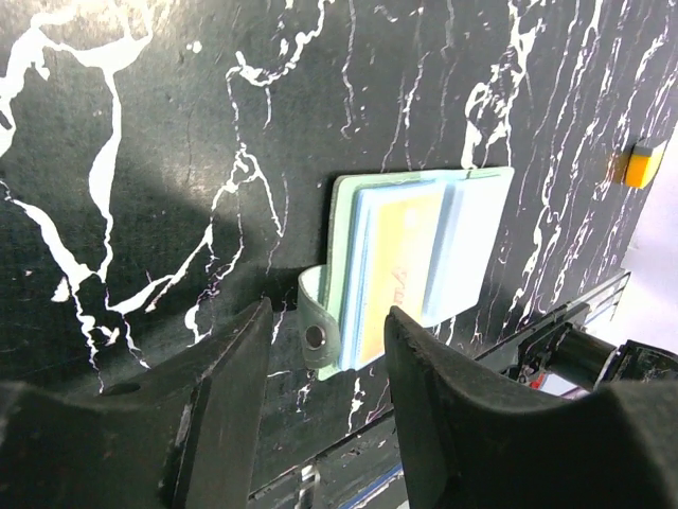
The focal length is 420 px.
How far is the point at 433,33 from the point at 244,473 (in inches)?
7.54

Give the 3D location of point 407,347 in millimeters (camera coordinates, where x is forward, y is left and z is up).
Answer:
(102, -19, -22)

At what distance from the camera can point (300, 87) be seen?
152mm

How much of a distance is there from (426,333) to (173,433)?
6.9 cm

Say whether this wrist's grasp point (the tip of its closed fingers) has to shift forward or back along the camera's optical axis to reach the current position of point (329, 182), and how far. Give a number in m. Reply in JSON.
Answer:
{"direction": "forward", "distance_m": 0.029}

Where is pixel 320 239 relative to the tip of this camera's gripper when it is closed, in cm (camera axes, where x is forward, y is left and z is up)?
(3.7, 0.3, 2.7)

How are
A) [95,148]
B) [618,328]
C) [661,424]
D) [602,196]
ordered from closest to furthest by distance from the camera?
[661,424], [95,148], [602,196], [618,328]

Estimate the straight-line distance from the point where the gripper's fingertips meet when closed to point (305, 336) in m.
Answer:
0.029

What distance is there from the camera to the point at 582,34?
28.7cm

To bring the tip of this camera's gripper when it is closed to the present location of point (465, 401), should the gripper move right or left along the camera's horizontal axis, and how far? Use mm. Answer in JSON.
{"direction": "right", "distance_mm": 22}

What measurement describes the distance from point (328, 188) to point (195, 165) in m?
0.061

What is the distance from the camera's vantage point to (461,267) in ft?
0.859

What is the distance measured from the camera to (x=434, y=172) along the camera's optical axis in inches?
8.75

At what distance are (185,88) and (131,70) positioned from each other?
0.052ft

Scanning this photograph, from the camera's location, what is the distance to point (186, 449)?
0.065m

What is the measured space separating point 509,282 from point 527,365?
0.161m

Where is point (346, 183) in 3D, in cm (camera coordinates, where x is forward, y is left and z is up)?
(17.6, -0.7, 3.1)

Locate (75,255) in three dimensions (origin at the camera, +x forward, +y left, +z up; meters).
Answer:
(0.121, 0.075, 0.001)

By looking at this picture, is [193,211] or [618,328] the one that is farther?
[618,328]

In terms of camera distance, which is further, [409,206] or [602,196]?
[602,196]

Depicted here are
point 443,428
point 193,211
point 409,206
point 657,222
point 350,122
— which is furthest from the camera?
point 657,222

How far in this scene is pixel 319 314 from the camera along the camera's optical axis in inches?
6.63

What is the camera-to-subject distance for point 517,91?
256 mm

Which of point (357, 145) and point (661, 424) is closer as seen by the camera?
point (661, 424)

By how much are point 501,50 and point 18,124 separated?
230mm

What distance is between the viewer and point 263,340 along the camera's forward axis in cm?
13.1

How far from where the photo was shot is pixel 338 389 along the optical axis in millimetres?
238
